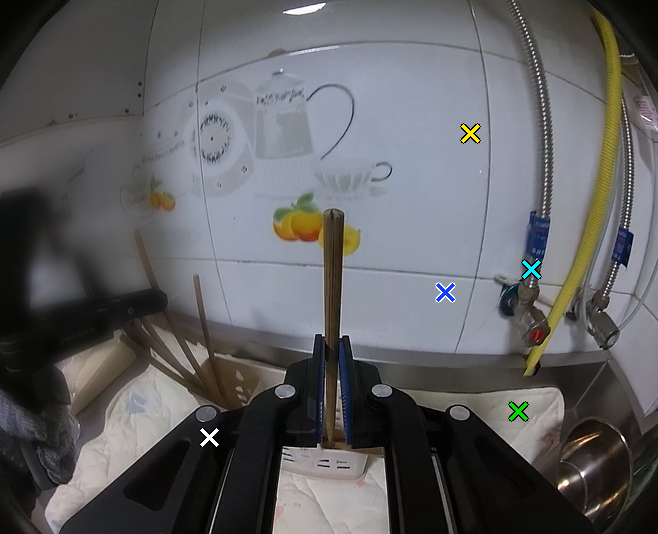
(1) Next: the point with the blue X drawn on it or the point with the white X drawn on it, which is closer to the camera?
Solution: the point with the white X drawn on it
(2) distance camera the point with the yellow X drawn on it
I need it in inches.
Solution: about 7 in
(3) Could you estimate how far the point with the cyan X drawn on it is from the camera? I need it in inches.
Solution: about 8 in
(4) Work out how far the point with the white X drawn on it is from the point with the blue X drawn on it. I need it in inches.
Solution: about 11 in
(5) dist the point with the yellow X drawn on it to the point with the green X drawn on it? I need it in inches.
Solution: about 15 in
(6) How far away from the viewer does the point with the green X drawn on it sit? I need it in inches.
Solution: about 10 in
